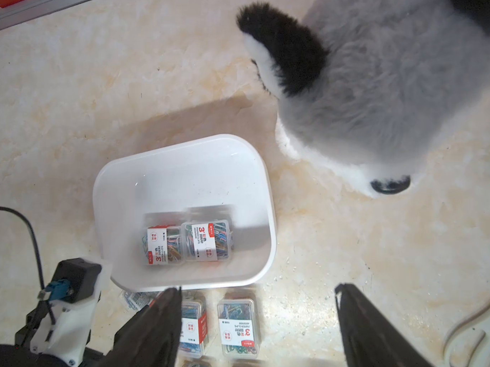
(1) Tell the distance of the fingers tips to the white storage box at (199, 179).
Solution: 27.6 cm
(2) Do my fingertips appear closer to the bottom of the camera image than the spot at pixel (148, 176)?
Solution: yes
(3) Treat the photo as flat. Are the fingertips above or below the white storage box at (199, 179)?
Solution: below
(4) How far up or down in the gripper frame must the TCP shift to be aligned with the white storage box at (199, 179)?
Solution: down 8.3 cm
